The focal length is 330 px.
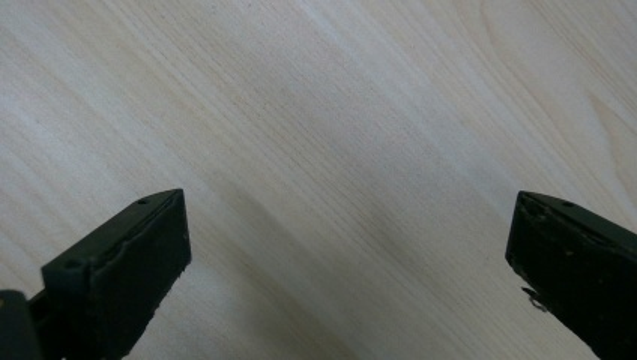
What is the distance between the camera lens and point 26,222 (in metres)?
0.110

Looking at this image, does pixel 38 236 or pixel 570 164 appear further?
pixel 570 164

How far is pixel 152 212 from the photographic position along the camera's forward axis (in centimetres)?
7.3

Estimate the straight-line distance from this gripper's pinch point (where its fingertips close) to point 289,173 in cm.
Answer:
2.4

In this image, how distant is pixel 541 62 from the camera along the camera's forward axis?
14.0 centimetres

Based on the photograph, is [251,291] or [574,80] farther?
[574,80]

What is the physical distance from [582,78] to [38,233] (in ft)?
0.734

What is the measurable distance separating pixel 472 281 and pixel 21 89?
0.595 feet

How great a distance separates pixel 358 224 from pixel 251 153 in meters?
0.049

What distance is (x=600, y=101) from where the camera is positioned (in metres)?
0.144

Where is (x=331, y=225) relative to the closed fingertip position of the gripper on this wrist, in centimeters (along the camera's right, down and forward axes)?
(-0.4, 1.1, 1.3)

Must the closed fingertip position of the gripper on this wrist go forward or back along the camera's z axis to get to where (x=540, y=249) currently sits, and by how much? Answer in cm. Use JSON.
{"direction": "back", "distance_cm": 3.7}

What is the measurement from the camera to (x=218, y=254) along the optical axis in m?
0.119

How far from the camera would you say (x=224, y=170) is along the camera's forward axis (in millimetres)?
120

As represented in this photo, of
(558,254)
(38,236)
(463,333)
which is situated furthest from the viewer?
(463,333)

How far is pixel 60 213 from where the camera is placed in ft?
0.367

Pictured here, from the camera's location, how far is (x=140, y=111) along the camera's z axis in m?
0.117

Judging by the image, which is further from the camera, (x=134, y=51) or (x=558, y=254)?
(x=134, y=51)

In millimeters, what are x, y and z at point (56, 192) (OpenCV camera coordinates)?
(-90, 5, 112)

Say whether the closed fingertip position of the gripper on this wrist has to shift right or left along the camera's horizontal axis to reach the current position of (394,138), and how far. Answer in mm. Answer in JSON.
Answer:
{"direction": "right", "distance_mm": 22}

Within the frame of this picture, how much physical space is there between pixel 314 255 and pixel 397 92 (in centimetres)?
7.2

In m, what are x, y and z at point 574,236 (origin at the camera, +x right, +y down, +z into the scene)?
(0.052, 0.012, 0.066)

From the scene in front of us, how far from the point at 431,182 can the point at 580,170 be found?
7.0cm

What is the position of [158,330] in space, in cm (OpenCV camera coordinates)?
(-5.7, 5.4, 11.5)

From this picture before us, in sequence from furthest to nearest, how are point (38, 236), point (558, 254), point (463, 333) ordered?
point (463, 333) > point (38, 236) > point (558, 254)

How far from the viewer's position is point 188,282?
0.384 feet

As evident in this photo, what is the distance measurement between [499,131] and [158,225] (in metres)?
0.132
